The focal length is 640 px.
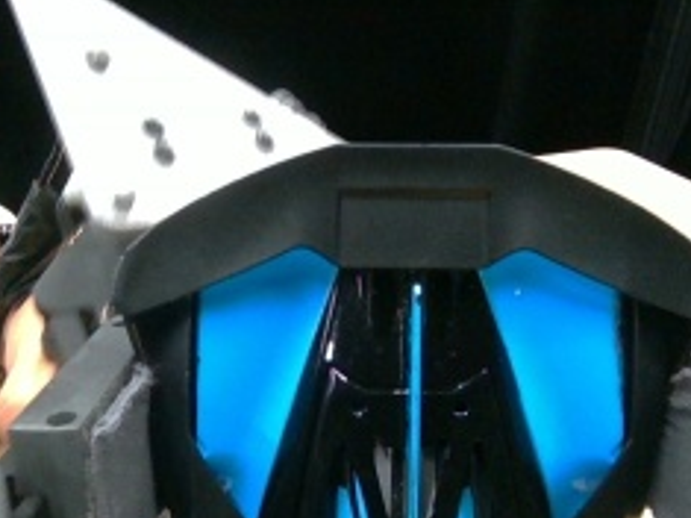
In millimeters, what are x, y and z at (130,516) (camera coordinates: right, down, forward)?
(-25, 30, 72)

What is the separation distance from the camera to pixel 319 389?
7.4 cm

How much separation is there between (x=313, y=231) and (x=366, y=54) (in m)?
1.381

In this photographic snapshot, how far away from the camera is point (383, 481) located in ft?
0.250

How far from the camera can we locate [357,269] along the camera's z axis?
0.071m

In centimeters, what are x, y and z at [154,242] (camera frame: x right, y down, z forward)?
(-2.1, -0.2, 7.1)

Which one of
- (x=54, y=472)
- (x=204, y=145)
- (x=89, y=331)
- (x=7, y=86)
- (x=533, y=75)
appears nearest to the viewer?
(x=54, y=472)

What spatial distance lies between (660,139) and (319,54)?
893mm

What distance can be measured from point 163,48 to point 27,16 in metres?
0.026

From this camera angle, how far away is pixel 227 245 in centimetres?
6.9

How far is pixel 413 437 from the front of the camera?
0.074 metres

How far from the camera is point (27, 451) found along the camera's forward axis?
6.3 centimetres

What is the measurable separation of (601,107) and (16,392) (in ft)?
5.514

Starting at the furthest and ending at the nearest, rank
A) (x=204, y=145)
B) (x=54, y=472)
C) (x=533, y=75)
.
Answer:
(x=533, y=75)
(x=204, y=145)
(x=54, y=472)

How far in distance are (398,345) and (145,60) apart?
0.306 ft

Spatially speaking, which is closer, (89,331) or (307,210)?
(307,210)

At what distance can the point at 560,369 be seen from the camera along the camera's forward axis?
0.247 ft

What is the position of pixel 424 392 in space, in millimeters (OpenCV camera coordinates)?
(9, 16, 75)

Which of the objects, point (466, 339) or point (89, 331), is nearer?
point (466, 339)

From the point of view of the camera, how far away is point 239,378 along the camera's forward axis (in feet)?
0.245

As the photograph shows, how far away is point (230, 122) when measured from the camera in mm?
139

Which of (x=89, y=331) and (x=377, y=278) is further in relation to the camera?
(x=89, y=331)

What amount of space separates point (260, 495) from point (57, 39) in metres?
0.101
